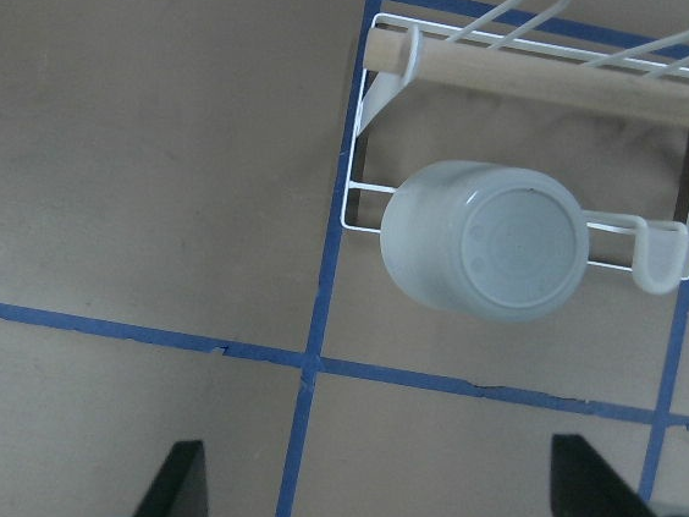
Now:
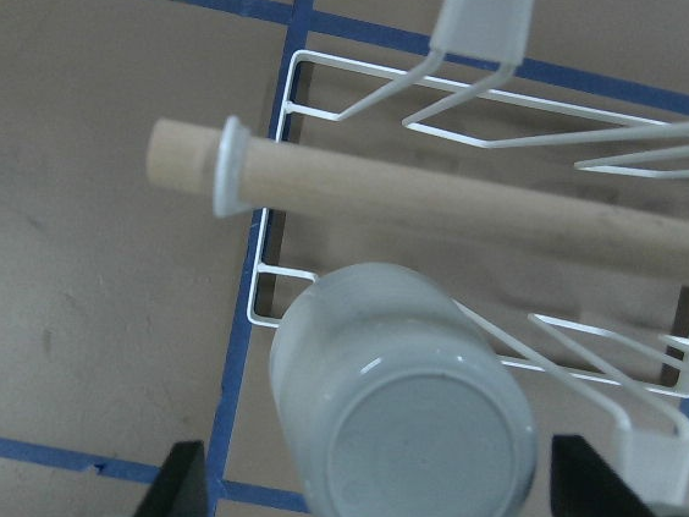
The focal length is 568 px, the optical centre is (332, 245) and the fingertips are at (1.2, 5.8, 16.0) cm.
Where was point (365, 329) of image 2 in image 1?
[475, 172]
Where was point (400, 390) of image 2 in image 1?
[504, 200]
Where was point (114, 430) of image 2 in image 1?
[235, 319]
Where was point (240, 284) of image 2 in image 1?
[332, 200]
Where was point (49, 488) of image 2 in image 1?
[183, 367]
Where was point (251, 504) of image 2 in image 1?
[342, 375]
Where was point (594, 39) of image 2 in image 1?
[602, 1]
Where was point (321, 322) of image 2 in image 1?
[436, 182]
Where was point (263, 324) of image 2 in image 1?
[353, 228]
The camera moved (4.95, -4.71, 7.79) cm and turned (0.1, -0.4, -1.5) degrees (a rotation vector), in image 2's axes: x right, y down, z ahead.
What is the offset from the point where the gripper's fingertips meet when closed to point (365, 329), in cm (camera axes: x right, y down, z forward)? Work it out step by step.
Match in image 1: (475, 172)
Lens distortion: small
With the camera's turn undone = (475, 172) rotated by (-0.1, 0.4, 1.5) degrees = (481, 177)
Shift in y = 177 - 329 = -152 px
Pixels from centre = 177 - 245 = -68 px
Depth = (focal length * move down - pixels from centre * move ahead) / shift = (568 * (-4.71) - (-68) * 7.79) / (-152) = (-2675.28 - (-529.72)) / (-152) = -2145.56 / (-152) = 14.1 cm
Right of the camera = (x - centre x) * depth / focal length = (365 - 332) * 14.1 / 568 = 0.8 cm
Down from the camera = (y - centre y) * depth / focal length = (329 - 245) * 14.1 / 568 = 2.1 cm
Offset = (right, down, depth) - fingertips = (0.8, 2.1, 14.1) - (1.2, 5.8, 16.0) = (-0.4, -3.7, -1.9) cm
Is that point where the fingertips would close? no
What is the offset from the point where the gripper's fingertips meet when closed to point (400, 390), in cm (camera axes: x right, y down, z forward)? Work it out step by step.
Match in image 1: (504, 200)
Lens distortion: small
With the camera's turn undone = (504, 200) rotated by (-0.1, 0.4, 1.5) degrees = (509, 205)
Shift in y = 205 - 390 = -185 px
Pixels from centre = 205 - 245 = -40 px
Depth = (focal length * move down - pixels from centre * move ahead) / shift = (568 * (-4.71) - (-40) * 7.79) / (-185) = (-2675.28 - (-311.6)) / (-185) = -2363.68 / (-185) = 12.8 cm
Right of the camera = (x - centre x) * depth / focal length = (400 - 332) * 12.8 / 568 = 1.5 cm
Down from the camera = (y - centre y) * depth / focal length = (390 - 245) * 12.8 / 568 = 3.3 cm
Offset = (right, down, depth) - fingertips = (1.5, 3.3, 12.8) - (1.2, 5.8, 16.0) = (0.3, -2.5, -3.2) cm
Is that point where the fingertips would close? no
